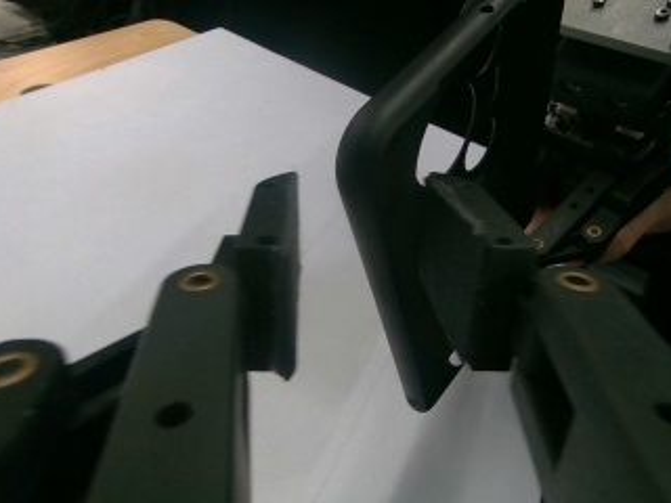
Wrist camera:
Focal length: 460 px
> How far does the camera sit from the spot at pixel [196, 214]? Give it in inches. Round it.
Roughly 14 in.
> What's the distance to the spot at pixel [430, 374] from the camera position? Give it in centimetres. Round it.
Roughly 18 cm.
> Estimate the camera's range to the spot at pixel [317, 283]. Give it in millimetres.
Estimated at 328 mm.
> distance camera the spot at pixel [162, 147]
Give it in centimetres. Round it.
Depth: 40 cm.
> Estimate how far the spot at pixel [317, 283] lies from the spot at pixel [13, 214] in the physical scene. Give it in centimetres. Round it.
Roughly 21 cm in a straight line.
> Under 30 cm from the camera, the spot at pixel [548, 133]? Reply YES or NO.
YES.
